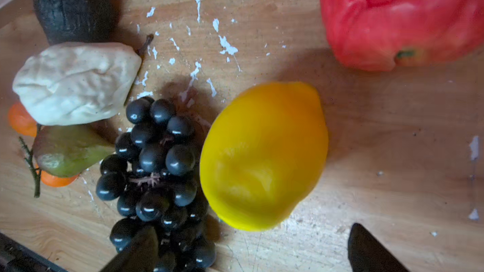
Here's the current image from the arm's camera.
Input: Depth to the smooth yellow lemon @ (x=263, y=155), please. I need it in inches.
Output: ~4.2 inches
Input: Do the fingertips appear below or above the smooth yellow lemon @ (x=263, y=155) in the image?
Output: Below
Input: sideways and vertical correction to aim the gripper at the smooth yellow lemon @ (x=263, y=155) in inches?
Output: Right by 0.1 inches and up by 0.8 inches
